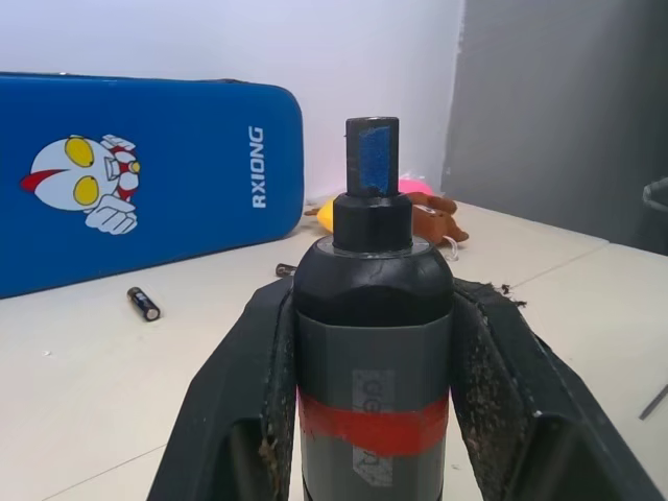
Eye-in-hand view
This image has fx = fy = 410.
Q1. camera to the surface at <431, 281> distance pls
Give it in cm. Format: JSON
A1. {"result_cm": 7.5}

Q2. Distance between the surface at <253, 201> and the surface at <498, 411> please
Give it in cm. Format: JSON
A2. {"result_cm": 47.9}

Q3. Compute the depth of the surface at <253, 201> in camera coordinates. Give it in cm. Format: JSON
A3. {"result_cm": 51.5}

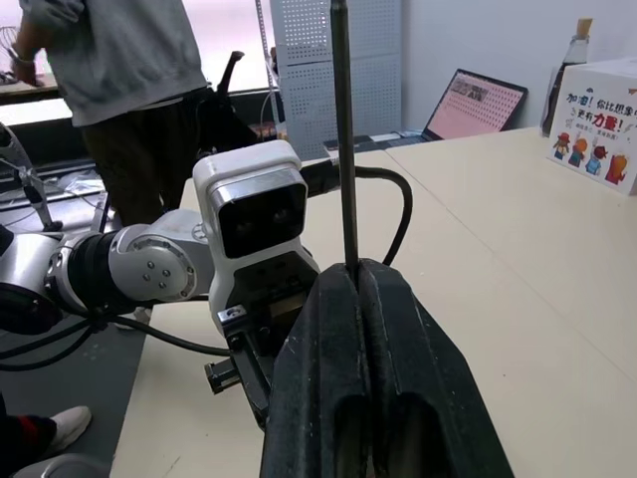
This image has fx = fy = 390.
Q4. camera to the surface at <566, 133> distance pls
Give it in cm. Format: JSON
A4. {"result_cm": 64.2}

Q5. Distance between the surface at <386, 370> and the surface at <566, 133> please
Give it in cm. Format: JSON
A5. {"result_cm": 73.3}

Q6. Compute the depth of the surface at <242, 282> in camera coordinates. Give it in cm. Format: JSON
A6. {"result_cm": 21.1}

